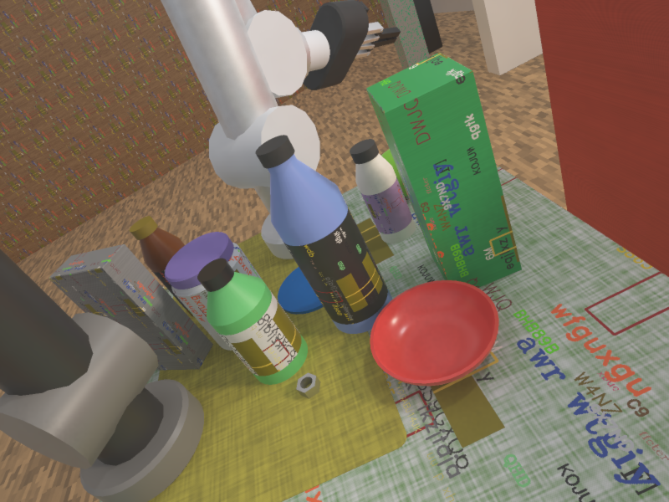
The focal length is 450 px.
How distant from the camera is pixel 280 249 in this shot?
1.979 ft

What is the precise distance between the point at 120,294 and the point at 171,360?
0.360 feet

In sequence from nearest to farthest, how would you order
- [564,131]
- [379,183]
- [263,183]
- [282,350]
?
[282,350], [379,183], [263,183], [564,131]

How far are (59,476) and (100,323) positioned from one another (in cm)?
144.8

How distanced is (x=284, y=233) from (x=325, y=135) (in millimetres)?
2526

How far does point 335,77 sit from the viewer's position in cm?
68.8

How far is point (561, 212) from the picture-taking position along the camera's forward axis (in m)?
0.467

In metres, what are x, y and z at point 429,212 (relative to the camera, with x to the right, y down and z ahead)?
(0.081, -0.032, 0.381)

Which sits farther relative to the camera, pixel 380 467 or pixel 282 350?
pixel 282 350

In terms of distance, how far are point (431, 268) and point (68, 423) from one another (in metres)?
0.356

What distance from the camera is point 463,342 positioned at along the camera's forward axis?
0.389m

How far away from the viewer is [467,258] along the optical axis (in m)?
0.413

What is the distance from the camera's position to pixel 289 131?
537mm

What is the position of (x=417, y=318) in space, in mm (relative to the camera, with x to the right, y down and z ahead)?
(80, 64, 429)

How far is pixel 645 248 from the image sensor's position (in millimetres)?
663

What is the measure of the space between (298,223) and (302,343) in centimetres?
14.4

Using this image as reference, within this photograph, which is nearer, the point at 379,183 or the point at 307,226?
the point at 307,226

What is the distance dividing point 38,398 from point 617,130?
706mm

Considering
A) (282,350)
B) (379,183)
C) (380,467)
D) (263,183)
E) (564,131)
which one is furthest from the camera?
(564,131)

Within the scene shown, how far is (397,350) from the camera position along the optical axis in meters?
0.410

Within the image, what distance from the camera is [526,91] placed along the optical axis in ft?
7.043

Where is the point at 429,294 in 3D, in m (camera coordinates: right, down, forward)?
(0.091, 0.042, 0.430)
